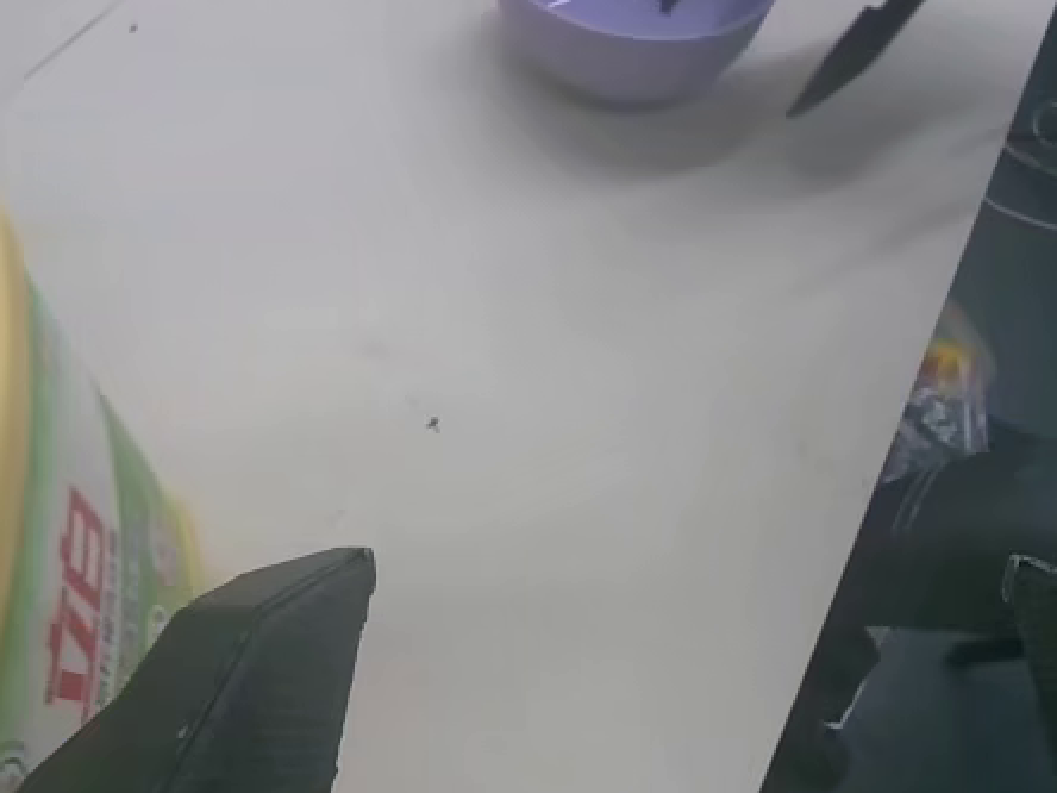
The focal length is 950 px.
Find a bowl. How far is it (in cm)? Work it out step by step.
Position in the image: (603, 34)
Edge pixels: (503, 21), (762, 21)
Span in pixels = 762 - 503 = 259 px
True span ~ 10.4 cm
Depth = focal length * true span / span in pixels = 950 * 10.4 / 259 = 38.1 cm
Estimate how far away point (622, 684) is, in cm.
29.3
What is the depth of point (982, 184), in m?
0.41
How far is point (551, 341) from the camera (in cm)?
34.8
